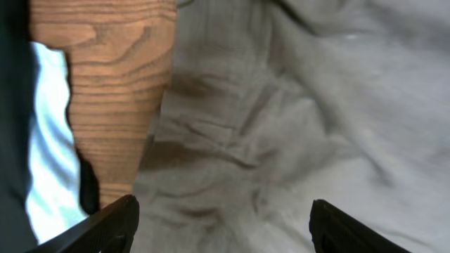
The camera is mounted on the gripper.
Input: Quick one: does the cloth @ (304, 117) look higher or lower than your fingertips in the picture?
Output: Higher.
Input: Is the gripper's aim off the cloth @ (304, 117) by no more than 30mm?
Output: No.
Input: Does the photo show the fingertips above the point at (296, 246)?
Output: Yes.
